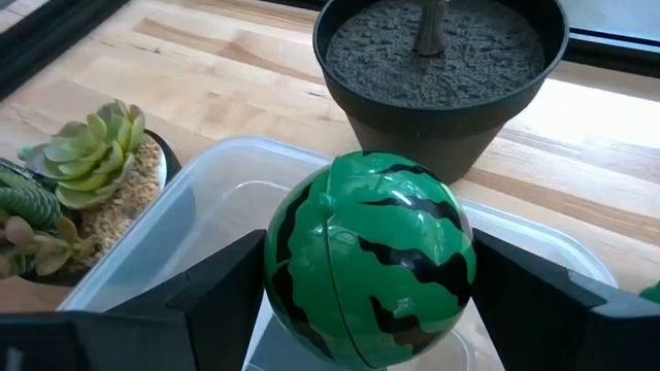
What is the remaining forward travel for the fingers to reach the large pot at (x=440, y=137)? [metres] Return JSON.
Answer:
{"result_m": 0.057}
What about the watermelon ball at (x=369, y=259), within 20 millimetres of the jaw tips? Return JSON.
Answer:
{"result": false}
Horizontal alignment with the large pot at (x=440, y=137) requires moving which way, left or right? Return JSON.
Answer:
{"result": "right"}
